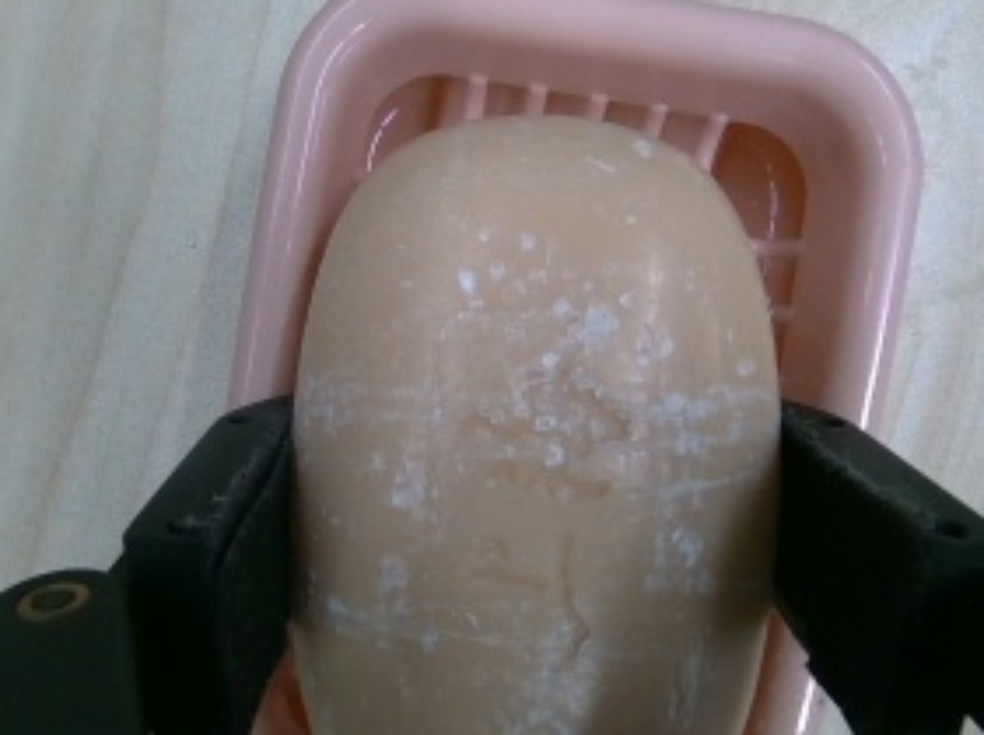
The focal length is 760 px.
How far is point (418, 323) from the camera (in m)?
0.076
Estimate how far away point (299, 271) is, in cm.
10.3
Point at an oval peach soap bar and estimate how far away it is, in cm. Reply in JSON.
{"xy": [537, 393], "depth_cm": 7.4}
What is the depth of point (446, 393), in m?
0.075
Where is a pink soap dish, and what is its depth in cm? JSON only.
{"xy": [744, 85], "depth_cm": 10.2}
